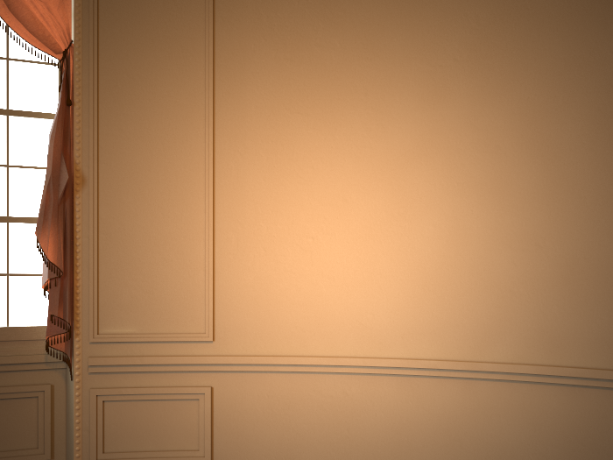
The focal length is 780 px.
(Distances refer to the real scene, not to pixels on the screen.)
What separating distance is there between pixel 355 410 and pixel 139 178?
1.83m

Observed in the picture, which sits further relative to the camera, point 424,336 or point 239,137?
point 239,137

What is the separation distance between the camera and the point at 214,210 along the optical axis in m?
4.55

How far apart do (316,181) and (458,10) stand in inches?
47.9

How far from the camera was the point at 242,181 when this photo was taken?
15.0 ft

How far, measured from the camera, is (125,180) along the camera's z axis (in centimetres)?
453

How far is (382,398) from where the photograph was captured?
171 inches

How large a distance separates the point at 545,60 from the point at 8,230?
3.14m

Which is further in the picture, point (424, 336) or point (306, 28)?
point (306, 28)

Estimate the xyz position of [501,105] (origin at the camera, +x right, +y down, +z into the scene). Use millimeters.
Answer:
(1042, -663, 4176)

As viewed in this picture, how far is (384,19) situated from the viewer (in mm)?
4466

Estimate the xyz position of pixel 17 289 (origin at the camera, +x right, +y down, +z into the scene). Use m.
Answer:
(-1.69, 0.35, 4.57)

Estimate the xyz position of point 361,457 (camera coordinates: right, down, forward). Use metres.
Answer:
(0.31, 1.30, 4.35)

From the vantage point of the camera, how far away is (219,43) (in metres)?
4.61

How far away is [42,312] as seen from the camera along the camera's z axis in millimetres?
4620

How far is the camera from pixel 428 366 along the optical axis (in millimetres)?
4213

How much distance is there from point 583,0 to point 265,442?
294 cm

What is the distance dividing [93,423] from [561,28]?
3.32 meters

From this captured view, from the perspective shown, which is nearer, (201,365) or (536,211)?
(536,211)

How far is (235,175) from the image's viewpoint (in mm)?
4565

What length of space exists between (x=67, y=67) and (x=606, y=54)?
2.92 meters
